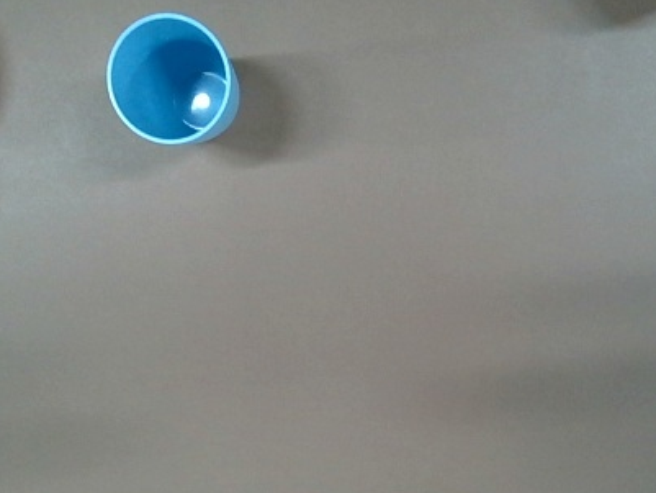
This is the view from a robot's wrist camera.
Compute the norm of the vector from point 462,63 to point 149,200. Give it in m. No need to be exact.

0.27

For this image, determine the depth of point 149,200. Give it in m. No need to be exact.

0.52

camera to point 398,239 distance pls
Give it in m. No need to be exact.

0.52

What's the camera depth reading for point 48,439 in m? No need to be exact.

0.54

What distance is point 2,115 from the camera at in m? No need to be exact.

0.51

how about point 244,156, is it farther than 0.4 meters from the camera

Yes.

